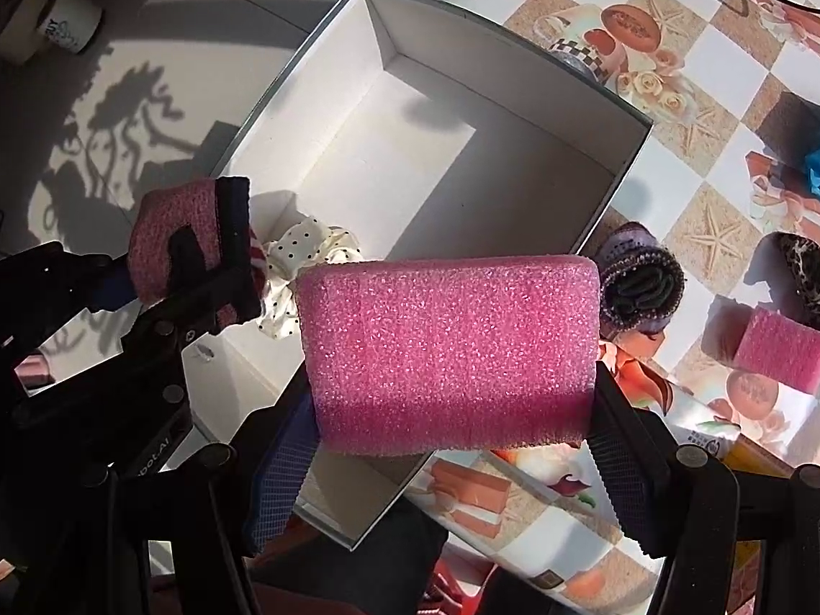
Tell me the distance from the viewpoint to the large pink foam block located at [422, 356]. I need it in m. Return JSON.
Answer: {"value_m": 0.099}
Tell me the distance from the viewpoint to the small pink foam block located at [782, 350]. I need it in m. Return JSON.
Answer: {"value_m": 0.236}
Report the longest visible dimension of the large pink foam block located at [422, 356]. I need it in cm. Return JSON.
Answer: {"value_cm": 6.8}
